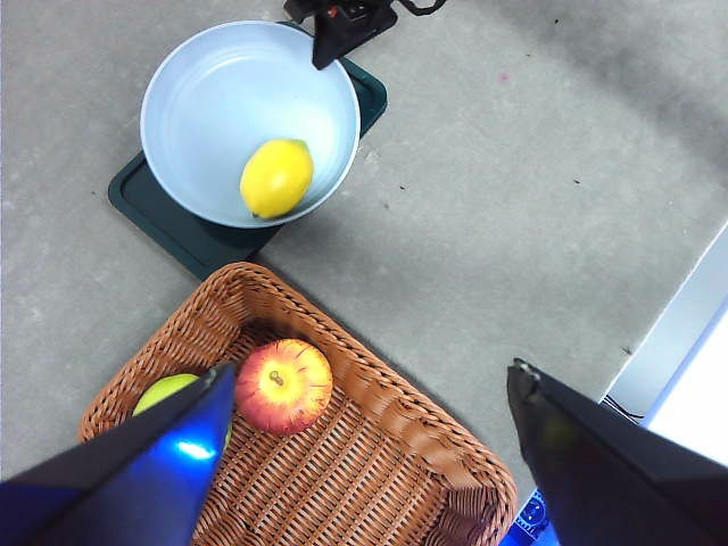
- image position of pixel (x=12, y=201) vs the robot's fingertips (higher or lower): Higher
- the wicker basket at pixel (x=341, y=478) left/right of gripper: Left
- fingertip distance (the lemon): 35.0 cm
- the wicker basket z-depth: 42.6 cm
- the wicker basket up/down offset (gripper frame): 23.5 cm down
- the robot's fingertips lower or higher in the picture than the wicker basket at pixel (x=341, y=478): Higher
